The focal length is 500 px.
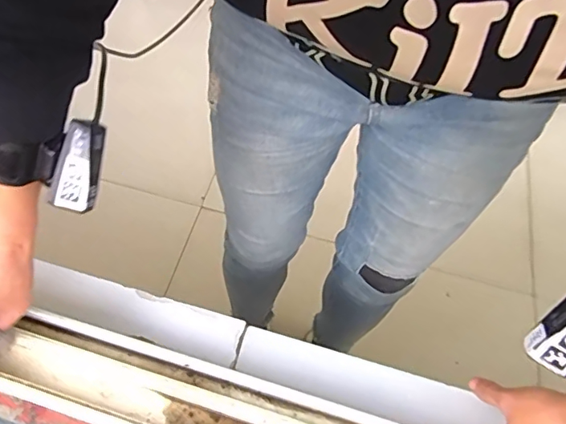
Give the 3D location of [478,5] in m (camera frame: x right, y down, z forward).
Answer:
(0.079, -0.087, 0.227)

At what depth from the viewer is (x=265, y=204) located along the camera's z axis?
58.6 cm

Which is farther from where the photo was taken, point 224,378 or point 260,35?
point 224,378

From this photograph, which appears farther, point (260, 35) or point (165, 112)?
point (165, 112)

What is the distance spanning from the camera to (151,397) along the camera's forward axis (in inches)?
18.15

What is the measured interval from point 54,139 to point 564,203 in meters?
1.23

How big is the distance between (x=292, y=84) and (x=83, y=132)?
0.654ft

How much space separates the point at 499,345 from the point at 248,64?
944 millimetres

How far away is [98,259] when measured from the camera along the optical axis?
109.3 centimetres

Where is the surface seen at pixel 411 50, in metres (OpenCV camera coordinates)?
(0.055, -0.072, 0.237)

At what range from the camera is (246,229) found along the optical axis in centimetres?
63.2

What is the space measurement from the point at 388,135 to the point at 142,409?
35.4cm

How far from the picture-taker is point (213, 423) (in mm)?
457

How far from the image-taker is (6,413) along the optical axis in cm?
45.2

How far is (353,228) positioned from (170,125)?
735 mm

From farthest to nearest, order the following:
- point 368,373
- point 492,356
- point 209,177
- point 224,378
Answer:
point 209,177, point 492,356, point 368,373, point 224,378

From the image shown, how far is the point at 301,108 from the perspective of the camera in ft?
1.57

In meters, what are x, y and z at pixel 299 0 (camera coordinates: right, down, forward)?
(0.006, -0.092, 0.222)

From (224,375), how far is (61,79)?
12.17 inches

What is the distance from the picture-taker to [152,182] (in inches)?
47.91

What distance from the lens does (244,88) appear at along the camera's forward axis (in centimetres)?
47.8

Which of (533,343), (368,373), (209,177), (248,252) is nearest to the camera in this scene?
(533,343)
